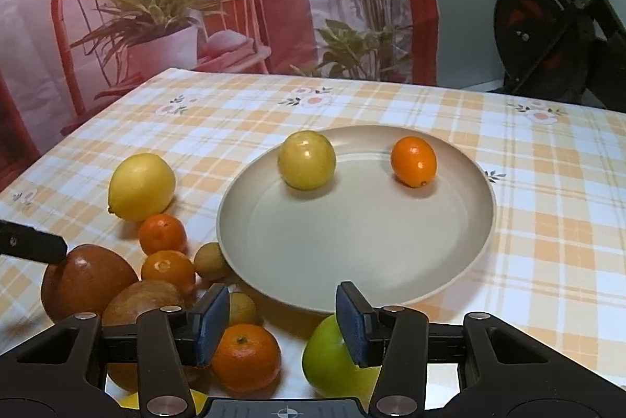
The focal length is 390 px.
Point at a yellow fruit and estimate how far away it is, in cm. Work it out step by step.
Position in the image: (306, 160)
Endpoints: (307, 130), (307, 191)
Apparent size = 191 - 130 = 61 px
Physical size: about 4.8 cm
Distance = focal length * physical size / apparent size = 390 * 4.8 / 61 = 30.7 cm
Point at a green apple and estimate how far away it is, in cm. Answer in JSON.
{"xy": [332, 363], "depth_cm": 16.4}
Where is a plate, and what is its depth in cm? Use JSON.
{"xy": [353, 232], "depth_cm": 27.5}
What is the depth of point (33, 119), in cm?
63.7
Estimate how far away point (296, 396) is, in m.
0.191
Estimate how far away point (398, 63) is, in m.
0.951
